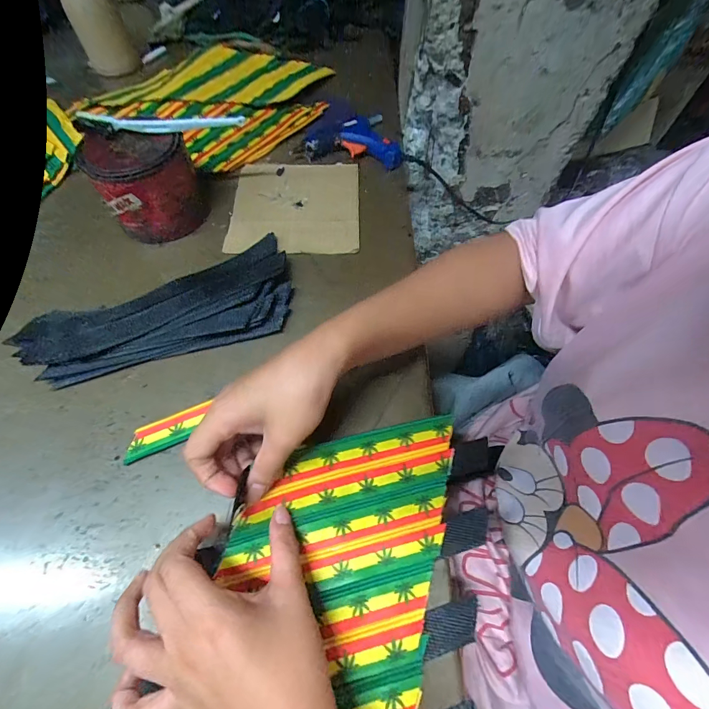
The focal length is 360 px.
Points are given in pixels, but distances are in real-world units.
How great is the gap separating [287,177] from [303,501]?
0.400m

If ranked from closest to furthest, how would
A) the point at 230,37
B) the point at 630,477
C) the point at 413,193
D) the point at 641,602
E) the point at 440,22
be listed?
the point at 641,602 → the point at 630,477 → the point at 440,22 → the point at 413,193 → the point at 230,37

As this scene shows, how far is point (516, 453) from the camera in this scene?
358mm

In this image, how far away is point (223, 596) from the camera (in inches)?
7.88

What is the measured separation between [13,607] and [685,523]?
1.345ft

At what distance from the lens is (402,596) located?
251 millimetres

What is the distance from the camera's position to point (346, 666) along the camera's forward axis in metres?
0.233

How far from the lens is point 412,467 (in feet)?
0.964

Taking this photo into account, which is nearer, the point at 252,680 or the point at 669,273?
the point at 252,680

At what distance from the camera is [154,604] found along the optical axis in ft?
0.662

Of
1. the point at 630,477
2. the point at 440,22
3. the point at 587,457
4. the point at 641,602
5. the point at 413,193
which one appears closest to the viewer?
the point at 641,602

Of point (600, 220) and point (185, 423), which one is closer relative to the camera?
point (600, 220)

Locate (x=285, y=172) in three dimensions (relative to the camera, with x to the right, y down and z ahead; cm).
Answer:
(-9.1, -24.0, 47.7)

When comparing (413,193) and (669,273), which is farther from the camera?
(413,193)

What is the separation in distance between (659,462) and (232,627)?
0.242 m

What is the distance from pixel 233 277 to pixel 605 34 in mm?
431

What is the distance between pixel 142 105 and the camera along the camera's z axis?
51.4cm

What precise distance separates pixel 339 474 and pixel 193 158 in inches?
17.63

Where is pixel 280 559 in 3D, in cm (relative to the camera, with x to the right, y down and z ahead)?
(-4.8, 13.1, 23.1)

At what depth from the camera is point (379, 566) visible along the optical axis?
261 millimetres

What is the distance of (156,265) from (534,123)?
0.459 meters

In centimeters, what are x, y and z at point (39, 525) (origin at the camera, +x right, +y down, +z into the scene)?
(-24.0, 13.0, 27.6)

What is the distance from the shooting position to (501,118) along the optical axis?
41.6cm
